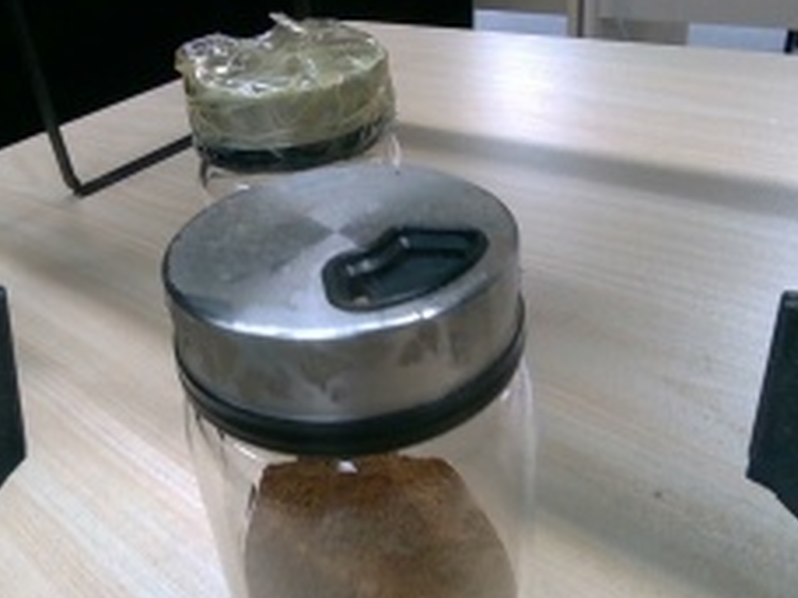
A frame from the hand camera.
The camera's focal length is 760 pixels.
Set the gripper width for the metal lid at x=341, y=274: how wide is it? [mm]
48 millimetres
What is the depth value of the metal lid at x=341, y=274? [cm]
10.7 centimetres
